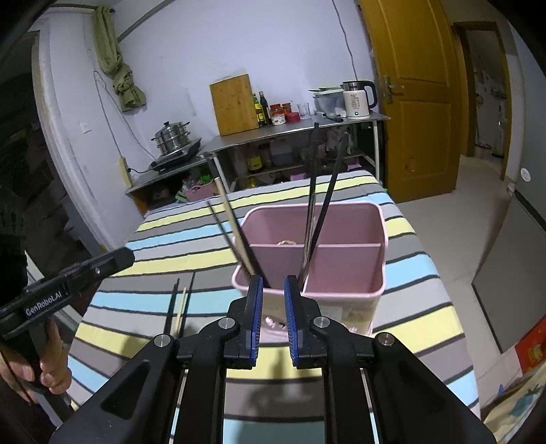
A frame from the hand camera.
Query: Where along the depth axis is pixel column 433, row 240, counting from the camera? Roughly is fine.
Result: 1.09 m, roughly.
Query: How much distance separates the camera from the pink divided utensil holder? Roughly is fine.
Result: It's roughly 0.23 m from the lens.
Query: Where in the image do you see a wooden chopstick, and how far from the camera (in m)?
Result: column 238, row 234, 0.21 m
Query: Tell me how far it is between pixel column 218, row 133 and pixel column 325, row 80. Roughly is fine.
Result: Somewhere around 0.94 m.
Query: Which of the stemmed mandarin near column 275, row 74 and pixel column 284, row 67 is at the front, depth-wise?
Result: This image doesn't seem to have a stemmed mandarin in it.
Query: Where in the image can you see the striped table?
Result: column 420, row 273
